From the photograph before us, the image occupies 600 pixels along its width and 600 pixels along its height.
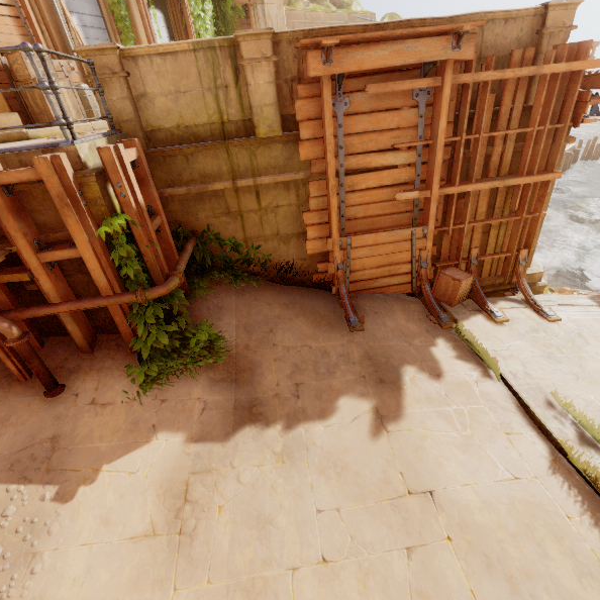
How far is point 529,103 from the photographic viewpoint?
5.96 meters

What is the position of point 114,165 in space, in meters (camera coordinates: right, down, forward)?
(-2.32, -1.70, 4.10)

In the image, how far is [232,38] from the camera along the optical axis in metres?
5.06

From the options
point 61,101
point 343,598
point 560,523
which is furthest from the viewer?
point 61,101

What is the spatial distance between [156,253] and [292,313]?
8.85 feet

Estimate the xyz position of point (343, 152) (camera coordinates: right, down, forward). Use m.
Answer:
(0.82, -2.74, 5.89)

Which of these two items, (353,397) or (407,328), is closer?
(353,397)

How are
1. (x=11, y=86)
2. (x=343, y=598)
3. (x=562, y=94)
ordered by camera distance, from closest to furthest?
(x=343, y=598), (x=562, y=94), (x=11, y=86)

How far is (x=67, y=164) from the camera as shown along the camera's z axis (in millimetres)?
3861

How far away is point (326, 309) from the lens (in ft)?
21.8

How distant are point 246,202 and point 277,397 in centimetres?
375

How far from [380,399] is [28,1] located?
39.9 ft

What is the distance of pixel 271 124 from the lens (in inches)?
223

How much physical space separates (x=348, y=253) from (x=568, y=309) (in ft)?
17.3

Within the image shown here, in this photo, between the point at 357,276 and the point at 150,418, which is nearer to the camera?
the point at 150,418

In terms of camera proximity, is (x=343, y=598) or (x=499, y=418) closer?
(x=343, y=598)

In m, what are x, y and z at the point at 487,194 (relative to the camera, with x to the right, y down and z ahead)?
(3.99, -2.25, 6.71)

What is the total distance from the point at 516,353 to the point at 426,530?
3.82 metres

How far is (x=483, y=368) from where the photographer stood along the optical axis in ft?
17.8

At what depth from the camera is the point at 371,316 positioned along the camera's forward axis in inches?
256

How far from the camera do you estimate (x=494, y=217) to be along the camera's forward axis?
23.0ft

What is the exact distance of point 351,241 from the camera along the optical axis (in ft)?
21.5

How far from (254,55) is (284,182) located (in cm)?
203
